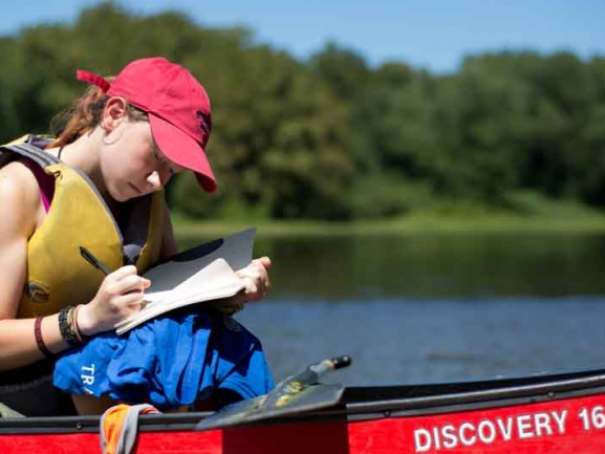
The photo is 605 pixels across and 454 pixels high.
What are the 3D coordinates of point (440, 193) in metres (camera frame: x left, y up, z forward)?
(-7.41, 1.80, 59.88)

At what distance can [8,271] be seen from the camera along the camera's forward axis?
345 cm

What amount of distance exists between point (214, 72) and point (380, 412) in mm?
52182

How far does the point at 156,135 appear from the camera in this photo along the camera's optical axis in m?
3.41

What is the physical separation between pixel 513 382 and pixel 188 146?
53.6 inches

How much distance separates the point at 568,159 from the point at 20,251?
56.8 metres

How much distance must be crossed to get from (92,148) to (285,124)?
4922cm

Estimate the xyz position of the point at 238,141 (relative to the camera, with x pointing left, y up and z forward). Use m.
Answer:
(3.04, 4.09, 52.96)

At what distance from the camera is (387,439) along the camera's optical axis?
3456 millimetres

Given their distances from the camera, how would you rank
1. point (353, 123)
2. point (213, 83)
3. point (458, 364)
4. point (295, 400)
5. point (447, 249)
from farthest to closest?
point (353, 123), point (213, 83), point (447, 249), point (458, 364), point (295, 400)

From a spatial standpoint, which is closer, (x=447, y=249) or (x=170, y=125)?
(x=170, y=125)

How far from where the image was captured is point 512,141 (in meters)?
57.9

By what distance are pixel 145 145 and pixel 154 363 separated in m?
0.68

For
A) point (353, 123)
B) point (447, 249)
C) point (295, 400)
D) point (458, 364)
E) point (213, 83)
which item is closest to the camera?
point (295, 400)

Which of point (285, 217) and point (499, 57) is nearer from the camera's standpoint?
point (285, 217)

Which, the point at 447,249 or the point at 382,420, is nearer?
the point at 382,420

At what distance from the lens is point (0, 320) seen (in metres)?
3.46

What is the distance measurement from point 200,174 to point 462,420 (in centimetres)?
112

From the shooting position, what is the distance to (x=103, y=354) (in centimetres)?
340

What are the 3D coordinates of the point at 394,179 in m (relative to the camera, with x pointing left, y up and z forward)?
(-4.94, 2.53, 59.86)

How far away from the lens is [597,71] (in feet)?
205

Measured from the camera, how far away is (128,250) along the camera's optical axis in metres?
3.81

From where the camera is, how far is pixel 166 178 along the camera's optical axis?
11.8ft
